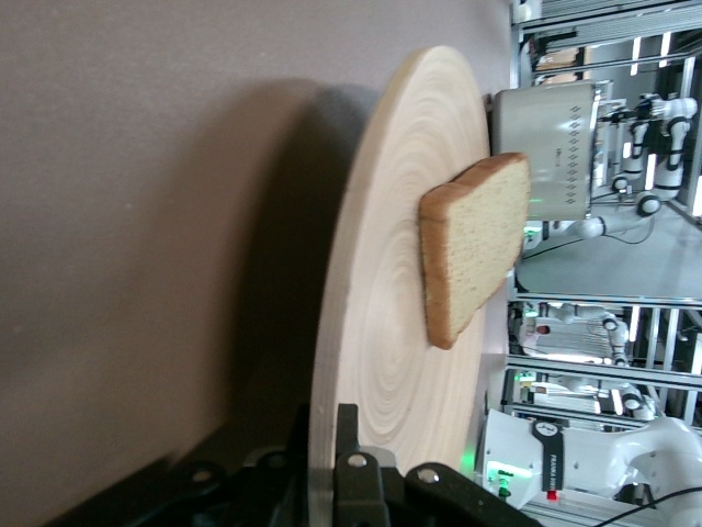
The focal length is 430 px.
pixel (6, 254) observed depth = 83 mm
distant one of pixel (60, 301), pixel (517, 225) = Pixel (517, 225)
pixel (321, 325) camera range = 116 mm
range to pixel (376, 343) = 214 mm
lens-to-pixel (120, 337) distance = 106 mm
